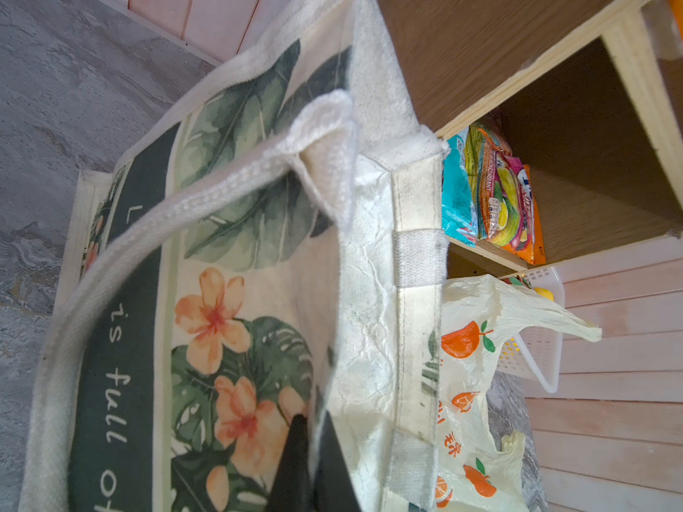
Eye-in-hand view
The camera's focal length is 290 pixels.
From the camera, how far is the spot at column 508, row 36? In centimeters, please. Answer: It's about 15.8 cm away.
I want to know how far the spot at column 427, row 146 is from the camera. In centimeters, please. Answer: Estimated at 13.9 cm.
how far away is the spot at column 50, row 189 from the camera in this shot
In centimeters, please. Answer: Close to 23.1 cm.
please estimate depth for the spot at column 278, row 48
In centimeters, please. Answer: Its depth is about 12.1 cm.
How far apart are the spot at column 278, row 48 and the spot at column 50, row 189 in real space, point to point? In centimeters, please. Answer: Straight line: 26.1 cm.
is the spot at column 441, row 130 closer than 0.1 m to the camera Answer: No
